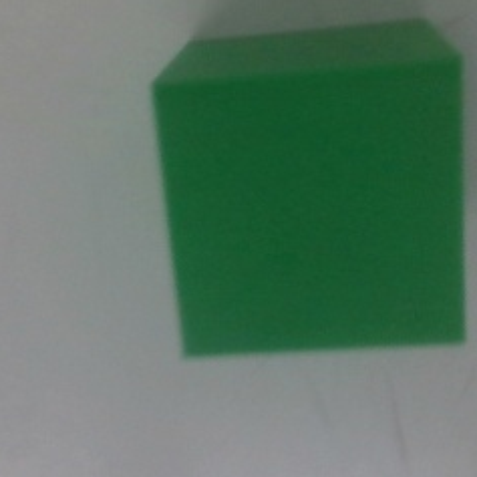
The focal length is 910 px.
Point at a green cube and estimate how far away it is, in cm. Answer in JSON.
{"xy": [314, 186], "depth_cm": 14.3}
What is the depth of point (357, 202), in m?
0.144
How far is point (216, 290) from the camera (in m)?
0.150
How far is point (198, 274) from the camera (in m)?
0.149
